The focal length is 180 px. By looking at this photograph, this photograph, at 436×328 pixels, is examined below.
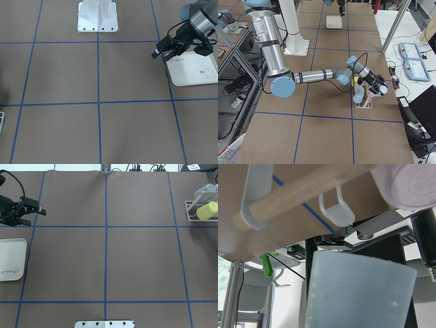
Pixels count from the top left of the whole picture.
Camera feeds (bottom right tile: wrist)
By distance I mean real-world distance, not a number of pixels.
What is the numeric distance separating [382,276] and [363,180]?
0.258 metres

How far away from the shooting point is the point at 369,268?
0.338 feet

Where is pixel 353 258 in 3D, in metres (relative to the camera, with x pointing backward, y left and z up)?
(-0.104, -0.016, -0.007)

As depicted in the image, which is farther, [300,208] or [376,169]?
[300,208]

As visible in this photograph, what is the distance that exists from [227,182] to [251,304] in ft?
5.635

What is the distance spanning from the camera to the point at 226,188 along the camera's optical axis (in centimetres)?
32.8

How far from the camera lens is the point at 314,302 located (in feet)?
0.382

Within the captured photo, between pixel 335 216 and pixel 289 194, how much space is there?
0.175 feet

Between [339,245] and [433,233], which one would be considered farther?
[339,245]

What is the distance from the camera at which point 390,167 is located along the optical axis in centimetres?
10.6

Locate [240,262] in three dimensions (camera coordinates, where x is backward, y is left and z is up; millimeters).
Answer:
(-627, 298, -55)

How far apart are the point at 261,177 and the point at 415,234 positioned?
1.793 feet

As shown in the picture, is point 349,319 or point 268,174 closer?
point 349,319

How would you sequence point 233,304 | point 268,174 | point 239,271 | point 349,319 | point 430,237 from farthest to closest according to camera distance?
point 239,271 → point 233,304 → point 430,237 → point 268,174 → point 349,319

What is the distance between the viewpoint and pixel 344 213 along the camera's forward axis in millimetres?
141

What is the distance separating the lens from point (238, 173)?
299 millimetres

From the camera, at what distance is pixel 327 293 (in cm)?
11.0

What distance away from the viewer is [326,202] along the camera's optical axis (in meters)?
0.373

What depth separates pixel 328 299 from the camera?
0.357 feet

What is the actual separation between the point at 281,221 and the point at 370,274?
0.361 m

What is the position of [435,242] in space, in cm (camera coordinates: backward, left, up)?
(-51.6, -31.2, 0.9)

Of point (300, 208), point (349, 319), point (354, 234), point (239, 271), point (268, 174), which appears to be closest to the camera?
point (349, 319)

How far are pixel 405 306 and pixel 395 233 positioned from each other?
621mm
